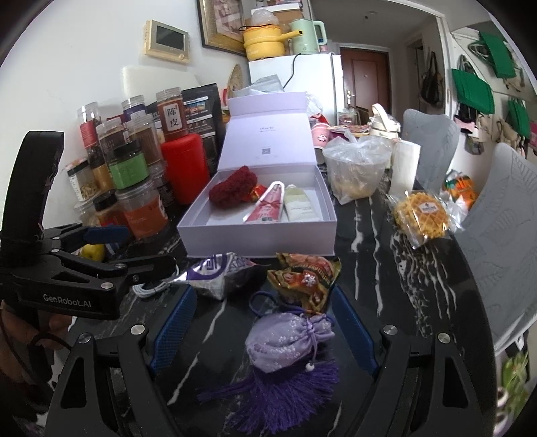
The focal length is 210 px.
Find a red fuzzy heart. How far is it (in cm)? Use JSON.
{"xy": [233, 188], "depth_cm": 37.5}
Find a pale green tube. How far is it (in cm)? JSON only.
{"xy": [299, 205], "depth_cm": 36.8}
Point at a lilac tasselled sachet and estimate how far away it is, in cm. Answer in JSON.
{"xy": [287, 343], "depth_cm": 15.5}
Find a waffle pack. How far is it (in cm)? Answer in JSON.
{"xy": [421, 212], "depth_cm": 25.2}
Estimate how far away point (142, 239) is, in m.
0.349
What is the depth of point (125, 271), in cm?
10.2
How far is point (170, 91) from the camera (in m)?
0.335
